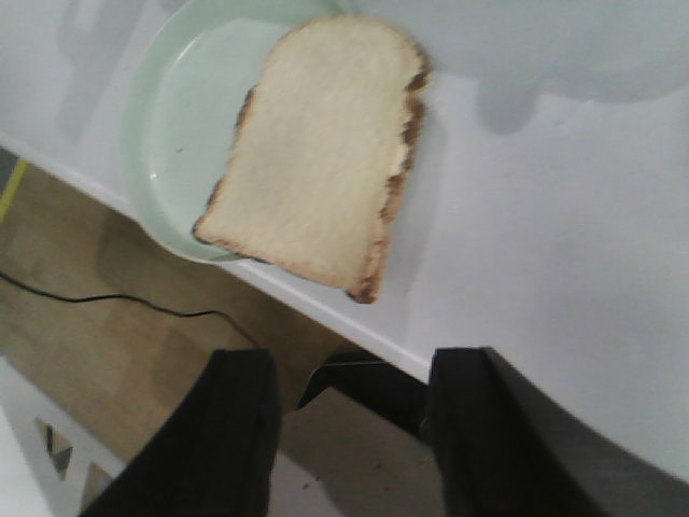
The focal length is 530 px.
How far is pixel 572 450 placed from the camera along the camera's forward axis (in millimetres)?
76

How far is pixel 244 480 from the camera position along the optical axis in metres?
0.078

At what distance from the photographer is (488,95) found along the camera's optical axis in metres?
0.277

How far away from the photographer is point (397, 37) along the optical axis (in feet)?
0.856

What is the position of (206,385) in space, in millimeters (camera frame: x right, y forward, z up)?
(-25, 98, -26)

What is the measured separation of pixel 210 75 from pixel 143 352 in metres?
1.211

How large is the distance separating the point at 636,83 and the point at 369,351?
0.594ft

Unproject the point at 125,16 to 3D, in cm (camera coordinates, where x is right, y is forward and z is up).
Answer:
(-16.6, 41.2, 17.6)

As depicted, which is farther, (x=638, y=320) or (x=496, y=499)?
(x=638, y=320)

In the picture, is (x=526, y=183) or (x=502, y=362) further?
(x=526, y=183)

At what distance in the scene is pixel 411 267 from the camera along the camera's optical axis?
27.5 centimetres

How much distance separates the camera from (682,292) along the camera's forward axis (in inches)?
8.81

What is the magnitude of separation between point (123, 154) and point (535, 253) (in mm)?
267

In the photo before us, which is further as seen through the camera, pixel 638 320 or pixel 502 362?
pixel 638 320

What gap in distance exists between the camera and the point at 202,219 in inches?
11.56

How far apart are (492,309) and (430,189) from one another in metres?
0.070

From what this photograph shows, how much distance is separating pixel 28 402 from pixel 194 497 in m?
0.461

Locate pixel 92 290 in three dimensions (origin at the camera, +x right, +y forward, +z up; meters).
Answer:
(-0.713, 1.529, -0.127)

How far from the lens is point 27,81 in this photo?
0.451 metres

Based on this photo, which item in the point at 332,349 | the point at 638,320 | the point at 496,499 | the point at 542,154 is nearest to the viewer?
the point at 496,499

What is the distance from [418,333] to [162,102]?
23.9 centimetres

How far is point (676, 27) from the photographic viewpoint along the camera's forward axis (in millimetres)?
246

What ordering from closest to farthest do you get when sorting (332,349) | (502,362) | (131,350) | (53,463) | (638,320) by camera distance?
(502,362)
(638,320)
(53,463)
(332,349)
(131,350)
